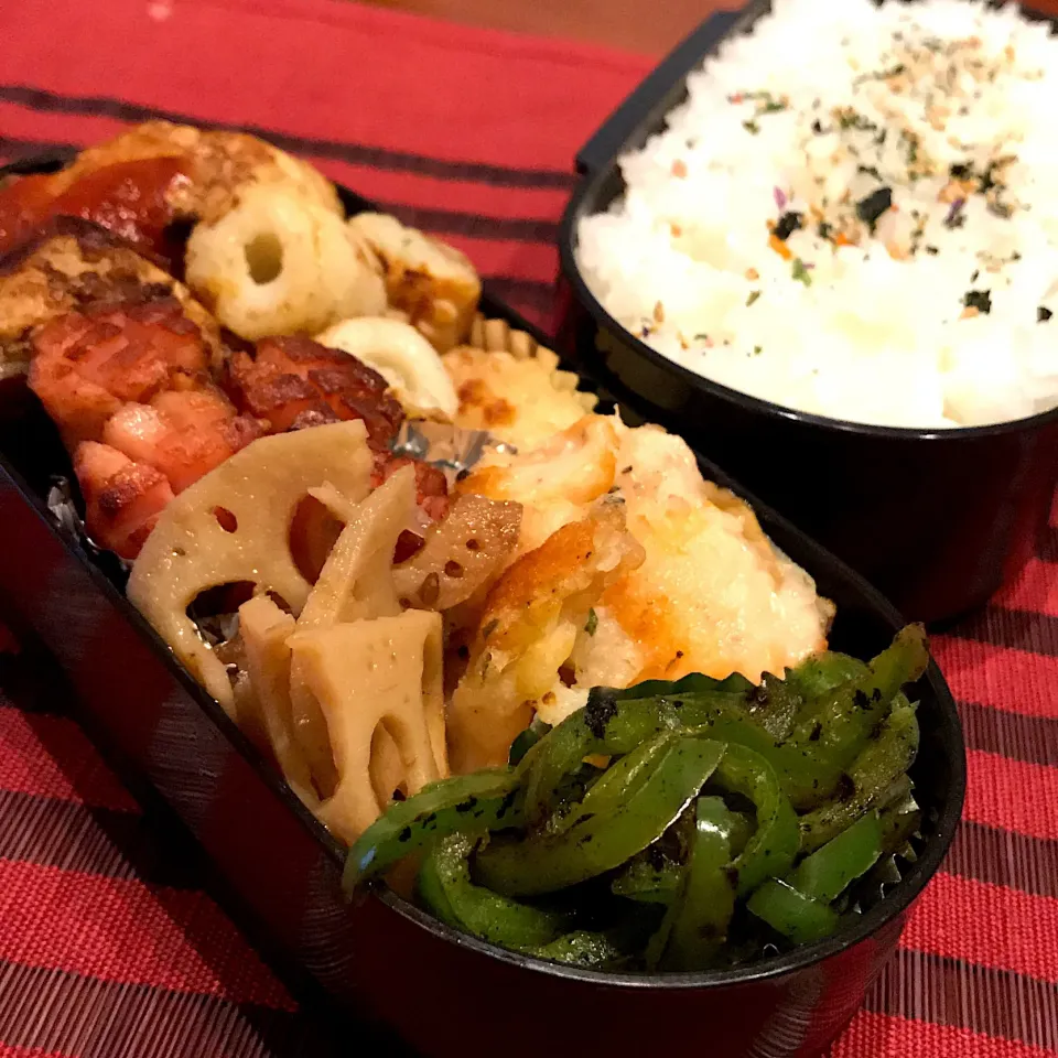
What's the actual width across the cooked meat piece near (x=135, y=410)? In cm, please. Just the number. 3
Give me the depth of the charred pepper piece near (x=605, y=826). In cm, please. Just the number. 26
How far is the charred pepper piece near (x=605, y=826) away from the cooked meat piece near (x=135, y=410)? In cm, please. Just the number. 12
